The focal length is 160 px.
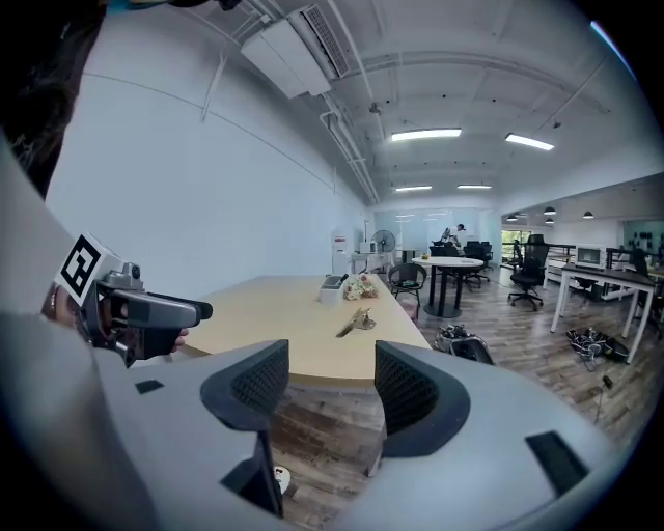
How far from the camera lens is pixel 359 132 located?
121.10 inches

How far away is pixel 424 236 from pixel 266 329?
5.534m

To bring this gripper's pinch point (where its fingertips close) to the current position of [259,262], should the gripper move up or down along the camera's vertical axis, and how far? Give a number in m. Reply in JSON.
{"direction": "up", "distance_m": 0.077}

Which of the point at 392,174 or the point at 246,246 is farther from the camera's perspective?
the point at 392,174

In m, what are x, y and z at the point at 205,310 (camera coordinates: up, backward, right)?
(-0.065, -0.185, -0.179)

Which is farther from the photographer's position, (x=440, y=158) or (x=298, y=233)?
(x=440, y=158)

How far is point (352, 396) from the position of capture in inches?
34.71

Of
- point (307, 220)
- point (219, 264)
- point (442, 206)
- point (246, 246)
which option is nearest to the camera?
point (219, 264)

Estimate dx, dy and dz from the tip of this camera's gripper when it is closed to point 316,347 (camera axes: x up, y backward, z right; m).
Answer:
(-0.142, -0.237, -0.025)

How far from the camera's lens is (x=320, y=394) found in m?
0.914

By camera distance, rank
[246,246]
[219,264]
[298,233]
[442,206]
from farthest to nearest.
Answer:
[442,206], [298,233], [246,246], [219,264]

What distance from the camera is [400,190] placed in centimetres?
481.6

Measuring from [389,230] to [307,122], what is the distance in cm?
416.5

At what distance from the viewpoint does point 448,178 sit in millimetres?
4185

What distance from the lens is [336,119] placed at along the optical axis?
182.1cm

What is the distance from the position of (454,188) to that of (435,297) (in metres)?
4.191

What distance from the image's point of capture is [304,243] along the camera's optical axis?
2.134 metres

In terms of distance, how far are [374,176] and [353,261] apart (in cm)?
371.9

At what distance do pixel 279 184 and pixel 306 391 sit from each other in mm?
2023

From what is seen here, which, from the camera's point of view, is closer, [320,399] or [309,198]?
[320,399]

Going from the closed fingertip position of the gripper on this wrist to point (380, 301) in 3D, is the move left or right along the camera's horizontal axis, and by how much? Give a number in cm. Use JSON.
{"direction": "right", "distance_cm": 21.1}

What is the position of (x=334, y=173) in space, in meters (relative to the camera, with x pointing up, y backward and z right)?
(2.038, -3.182, 0.093)

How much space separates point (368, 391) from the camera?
25.4 cm

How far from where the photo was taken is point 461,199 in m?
4.072

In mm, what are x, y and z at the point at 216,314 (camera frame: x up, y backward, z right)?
(-194, -521, -448)

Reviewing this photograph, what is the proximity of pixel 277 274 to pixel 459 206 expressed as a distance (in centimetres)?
579.9

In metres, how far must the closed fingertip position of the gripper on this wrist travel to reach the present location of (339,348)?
0.269
